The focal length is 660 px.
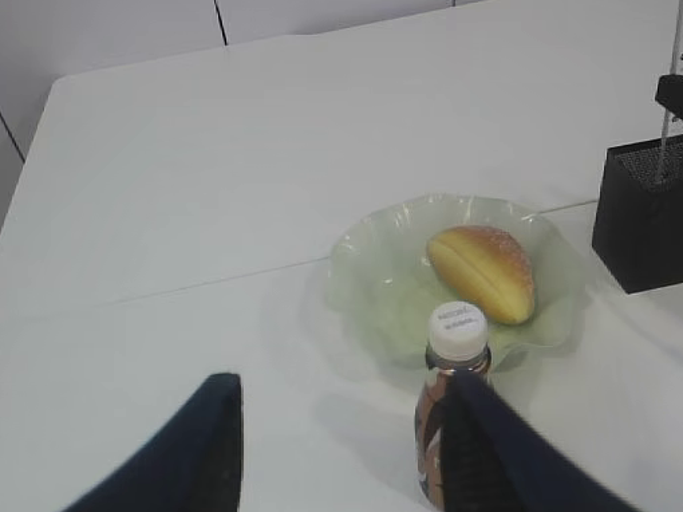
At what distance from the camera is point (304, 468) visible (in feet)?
1.602

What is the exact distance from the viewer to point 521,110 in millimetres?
832

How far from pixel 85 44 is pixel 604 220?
87.2 centimetres

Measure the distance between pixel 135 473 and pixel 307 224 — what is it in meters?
0.631

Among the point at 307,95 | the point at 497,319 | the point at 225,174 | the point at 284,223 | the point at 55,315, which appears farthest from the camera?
the point at 307,95

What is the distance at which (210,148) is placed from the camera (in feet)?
2.836

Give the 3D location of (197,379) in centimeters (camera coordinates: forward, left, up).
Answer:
(56.6, 12.4, -10.6)

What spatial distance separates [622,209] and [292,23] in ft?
2.371

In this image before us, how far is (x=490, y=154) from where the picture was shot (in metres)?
0.768

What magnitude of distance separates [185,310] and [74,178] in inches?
12.89

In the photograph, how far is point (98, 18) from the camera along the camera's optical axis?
105.1 centimetres

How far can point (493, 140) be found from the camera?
0.791m

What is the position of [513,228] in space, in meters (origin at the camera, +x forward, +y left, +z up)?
(0.605, -0.157, 0.025)

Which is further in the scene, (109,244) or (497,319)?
(109,244)

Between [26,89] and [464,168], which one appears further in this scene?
[26,89]

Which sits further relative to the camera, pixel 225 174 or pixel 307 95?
pixel 307 95

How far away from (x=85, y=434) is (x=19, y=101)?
0.793m

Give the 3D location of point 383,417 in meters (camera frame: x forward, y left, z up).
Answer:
(0.513, -0.033, -0.125)

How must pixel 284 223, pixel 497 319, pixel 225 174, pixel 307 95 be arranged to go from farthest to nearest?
pixel 307 95
pixel 225 174
pixel 284 223
pixel 497 319

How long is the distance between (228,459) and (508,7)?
1.100m

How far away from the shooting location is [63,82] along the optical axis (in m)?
1.084

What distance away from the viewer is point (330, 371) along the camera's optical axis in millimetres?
553

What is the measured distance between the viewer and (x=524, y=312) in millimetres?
533
